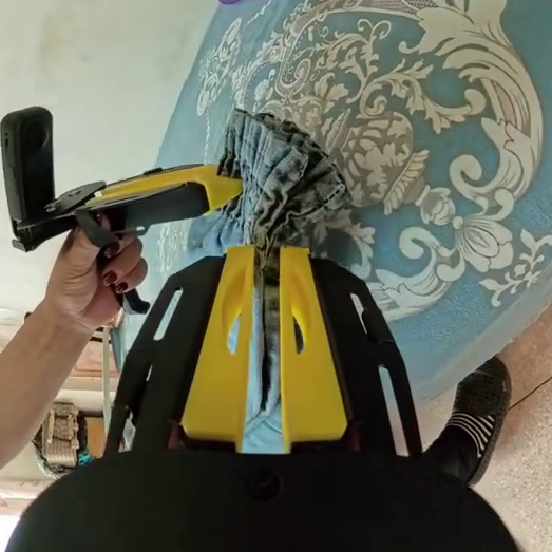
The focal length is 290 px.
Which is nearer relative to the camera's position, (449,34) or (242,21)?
(449,34)

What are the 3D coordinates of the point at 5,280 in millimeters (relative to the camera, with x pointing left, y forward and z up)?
(1285, 1057, -43)

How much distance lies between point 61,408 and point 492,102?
9.389 feet

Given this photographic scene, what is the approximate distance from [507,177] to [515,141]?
20 millimetres

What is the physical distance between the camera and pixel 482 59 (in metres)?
0.114

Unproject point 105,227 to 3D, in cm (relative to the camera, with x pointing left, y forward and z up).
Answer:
(11.7, 18.1, 3.2)

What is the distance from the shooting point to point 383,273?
0.594ft

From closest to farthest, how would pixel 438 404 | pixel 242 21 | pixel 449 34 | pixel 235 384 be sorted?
pixel 235 384 → pixel 449 34 → pixel 242 21 → pixel 438 404

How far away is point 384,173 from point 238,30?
0.519 meters

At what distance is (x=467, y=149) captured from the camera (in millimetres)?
133

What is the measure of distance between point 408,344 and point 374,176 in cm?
11.5

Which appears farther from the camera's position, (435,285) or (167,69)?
(167,69)

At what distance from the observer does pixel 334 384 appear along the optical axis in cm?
7.1

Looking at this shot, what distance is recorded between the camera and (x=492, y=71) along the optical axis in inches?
4.38

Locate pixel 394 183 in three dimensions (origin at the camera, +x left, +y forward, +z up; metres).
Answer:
(-0.075, 0.173, 0.058)

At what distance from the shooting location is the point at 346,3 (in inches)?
8.11

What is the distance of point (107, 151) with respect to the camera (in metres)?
0.844

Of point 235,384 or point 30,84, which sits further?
point 30,84

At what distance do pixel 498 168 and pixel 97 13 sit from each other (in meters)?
0.998

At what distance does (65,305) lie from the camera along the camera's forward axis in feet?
0.714

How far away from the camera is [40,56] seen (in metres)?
0.540

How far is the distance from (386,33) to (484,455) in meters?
0.708

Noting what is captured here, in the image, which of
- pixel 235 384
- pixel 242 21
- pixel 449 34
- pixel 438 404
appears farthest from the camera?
pixel 438 404
